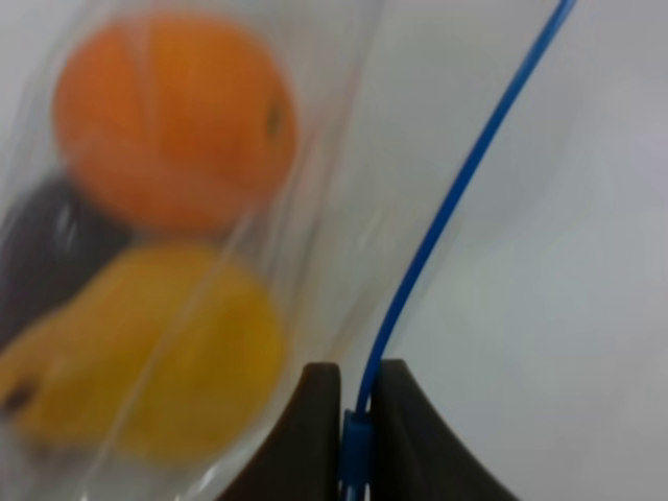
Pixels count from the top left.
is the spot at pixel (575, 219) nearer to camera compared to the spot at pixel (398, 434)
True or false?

False.

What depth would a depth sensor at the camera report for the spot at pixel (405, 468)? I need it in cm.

8.5

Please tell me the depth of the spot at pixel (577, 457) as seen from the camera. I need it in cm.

19.1

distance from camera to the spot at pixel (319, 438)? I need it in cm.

9.2

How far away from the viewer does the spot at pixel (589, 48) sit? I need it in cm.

21.1

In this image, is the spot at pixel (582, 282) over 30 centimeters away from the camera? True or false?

False.

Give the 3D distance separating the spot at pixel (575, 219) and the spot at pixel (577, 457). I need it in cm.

7.3

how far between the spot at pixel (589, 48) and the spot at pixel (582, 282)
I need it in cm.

7.8

